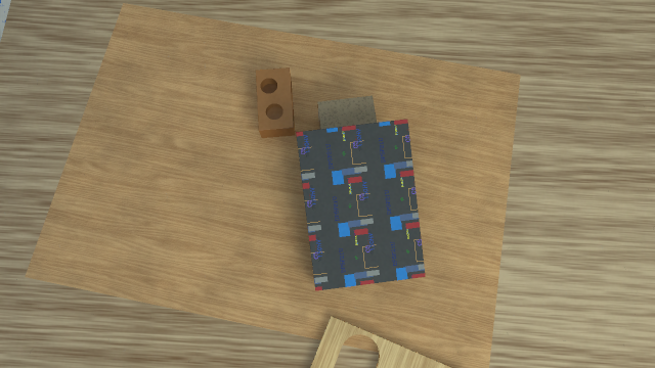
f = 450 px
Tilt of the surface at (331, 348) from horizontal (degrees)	0
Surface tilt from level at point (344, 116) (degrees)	0
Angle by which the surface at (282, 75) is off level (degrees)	0
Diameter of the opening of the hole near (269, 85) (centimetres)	2.2
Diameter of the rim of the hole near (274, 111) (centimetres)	2.2
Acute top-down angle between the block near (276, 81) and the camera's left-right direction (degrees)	85
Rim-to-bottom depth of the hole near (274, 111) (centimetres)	1.0
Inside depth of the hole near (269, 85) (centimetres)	1.6
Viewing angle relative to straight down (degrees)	14
